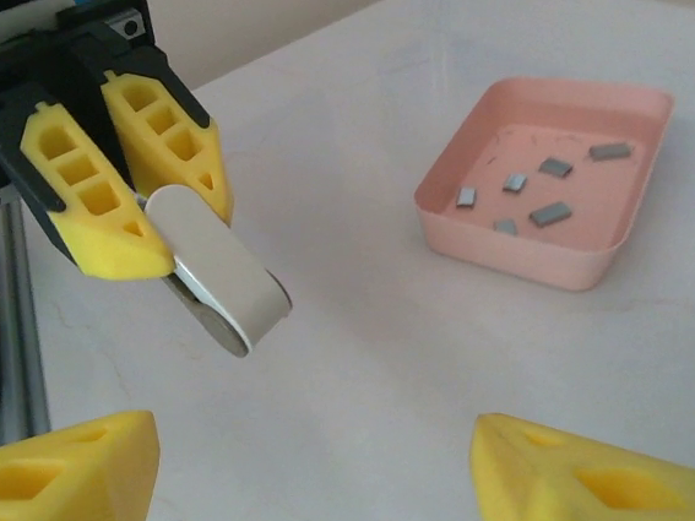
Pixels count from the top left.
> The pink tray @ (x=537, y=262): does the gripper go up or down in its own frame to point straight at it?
You'd move down.
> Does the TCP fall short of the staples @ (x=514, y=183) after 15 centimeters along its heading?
Yes.
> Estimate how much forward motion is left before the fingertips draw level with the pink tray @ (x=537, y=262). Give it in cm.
Still 19.6 centimeters.
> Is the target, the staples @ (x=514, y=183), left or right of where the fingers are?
Looks like right.
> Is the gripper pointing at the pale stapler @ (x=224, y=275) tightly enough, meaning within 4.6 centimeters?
Yes.
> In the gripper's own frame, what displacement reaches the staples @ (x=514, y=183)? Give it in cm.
Move the gripper 15.5 centimeters right, 4.0 centimeters down and 29.2 centimeters forward.
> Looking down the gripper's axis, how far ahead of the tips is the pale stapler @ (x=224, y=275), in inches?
2.9 inches forward.
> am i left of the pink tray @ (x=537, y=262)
Yes.
